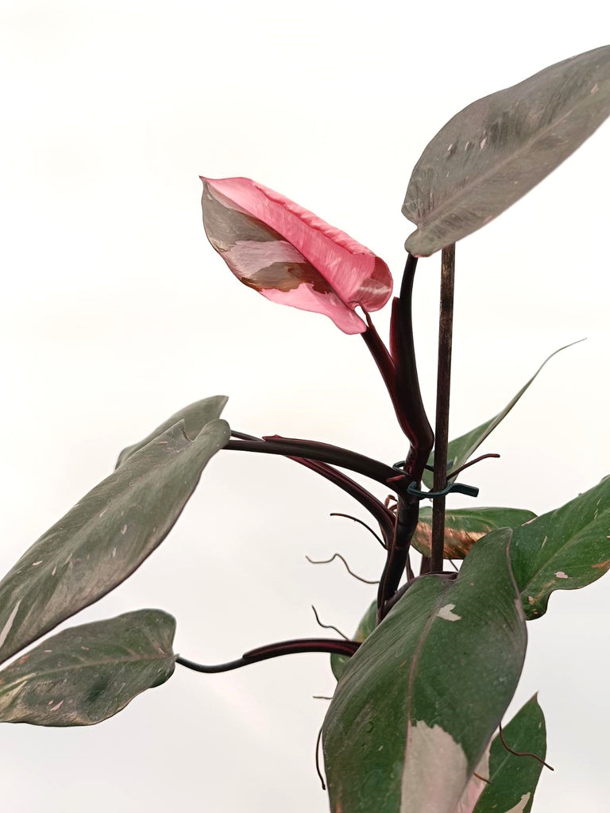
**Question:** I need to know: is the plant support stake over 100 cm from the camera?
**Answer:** nope

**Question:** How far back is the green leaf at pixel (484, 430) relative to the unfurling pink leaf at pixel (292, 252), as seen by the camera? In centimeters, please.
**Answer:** 15.2 cm

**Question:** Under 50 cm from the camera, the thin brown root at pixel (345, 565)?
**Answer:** nope

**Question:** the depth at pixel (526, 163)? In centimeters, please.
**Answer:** 64.7 cm

